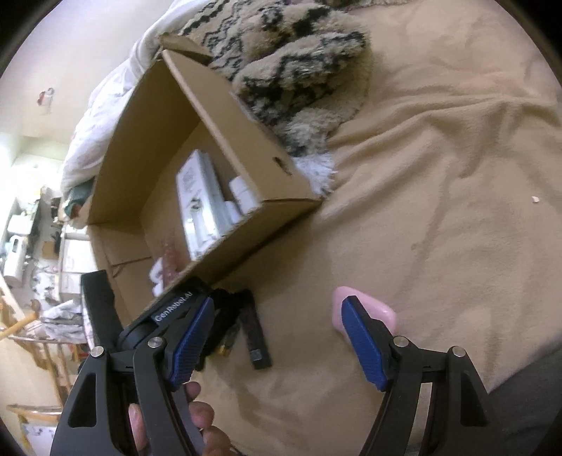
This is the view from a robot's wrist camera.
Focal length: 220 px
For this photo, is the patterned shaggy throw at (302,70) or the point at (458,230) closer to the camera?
From the camera's viewpoint, the closer of the patterned shaggy throw at (302,70) and the point at (458,230) is the point at (458,230).
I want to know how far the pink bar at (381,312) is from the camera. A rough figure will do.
Along the camera's viewing axis, the pink bar at (381,312) is 12 centimeters out.
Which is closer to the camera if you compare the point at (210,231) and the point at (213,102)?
Comparing how far the point at (210,231) and the point at (213,102) are from the camera, the nearer is the point at (213,102).
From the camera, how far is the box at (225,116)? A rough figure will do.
The estimated depth of the box at (225,116) from the camera is 11 centimeters.
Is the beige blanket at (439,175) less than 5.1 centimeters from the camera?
no
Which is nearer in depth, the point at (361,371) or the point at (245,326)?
The point at (361,371) and the point at (245,326) differ in depth, and the closer of them is the point at (361,371).
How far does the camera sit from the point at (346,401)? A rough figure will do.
The distance between the lens and the point at (346,401) is 13 centimeters.
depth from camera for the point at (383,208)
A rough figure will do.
The camera sees the point at (383,208) at a depth of 14 centimeters.
